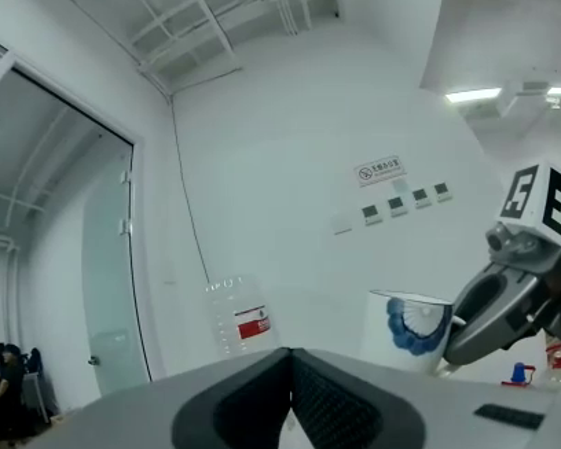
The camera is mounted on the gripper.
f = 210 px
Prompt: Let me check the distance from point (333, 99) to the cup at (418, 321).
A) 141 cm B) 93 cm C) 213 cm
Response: A) 141 cm

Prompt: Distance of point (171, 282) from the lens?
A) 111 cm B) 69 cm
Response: A) 111 cm

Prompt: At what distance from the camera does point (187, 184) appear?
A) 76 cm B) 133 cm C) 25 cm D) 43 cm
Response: B) 133 cm

